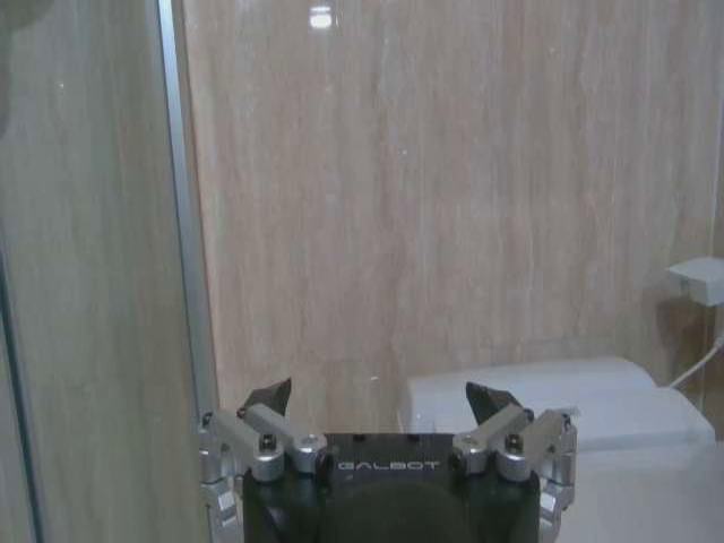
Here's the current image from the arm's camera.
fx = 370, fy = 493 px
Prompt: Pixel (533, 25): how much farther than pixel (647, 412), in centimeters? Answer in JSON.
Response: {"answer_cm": 17.5}

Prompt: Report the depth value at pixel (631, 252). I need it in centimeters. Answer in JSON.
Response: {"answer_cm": 76.6}

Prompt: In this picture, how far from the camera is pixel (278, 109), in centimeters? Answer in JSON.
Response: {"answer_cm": 70.2}

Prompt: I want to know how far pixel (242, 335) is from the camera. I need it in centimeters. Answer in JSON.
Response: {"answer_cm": 75.0}

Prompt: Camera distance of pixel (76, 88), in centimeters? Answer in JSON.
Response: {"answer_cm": 68.8}

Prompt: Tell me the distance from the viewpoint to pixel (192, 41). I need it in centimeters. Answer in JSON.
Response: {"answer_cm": 68.1}

